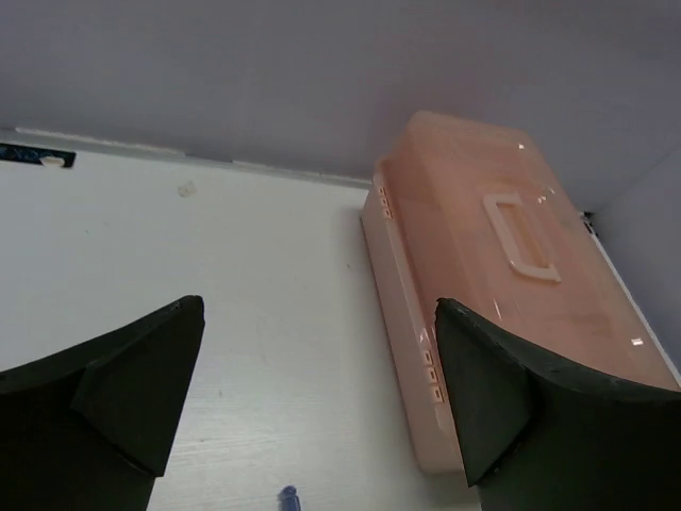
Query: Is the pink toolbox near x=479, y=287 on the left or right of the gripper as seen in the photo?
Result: right
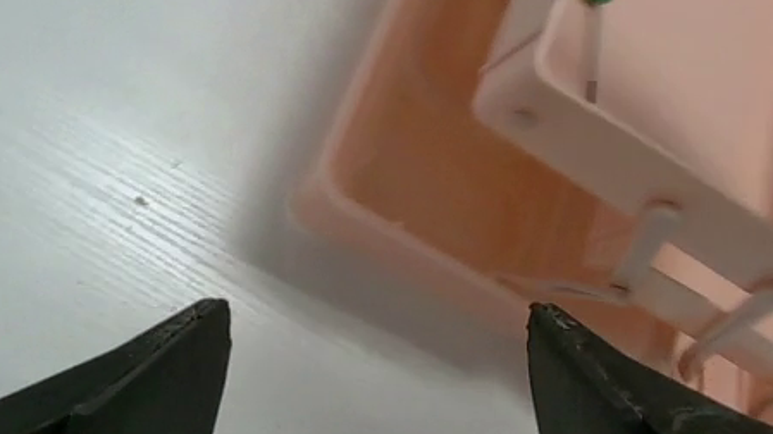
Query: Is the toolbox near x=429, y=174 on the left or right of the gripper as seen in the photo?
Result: right
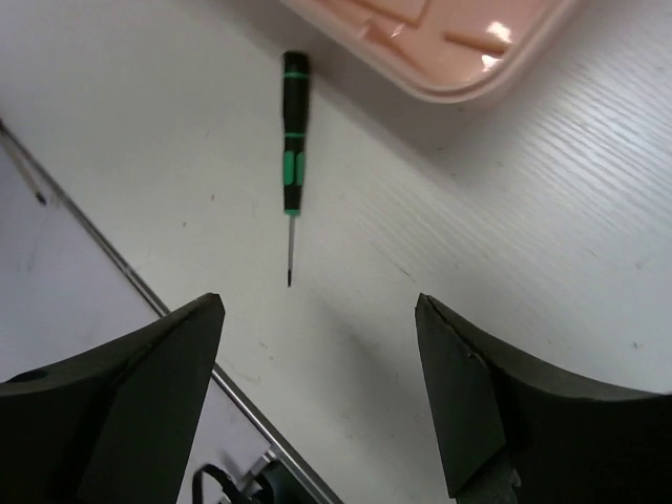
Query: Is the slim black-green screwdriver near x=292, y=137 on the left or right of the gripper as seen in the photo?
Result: left
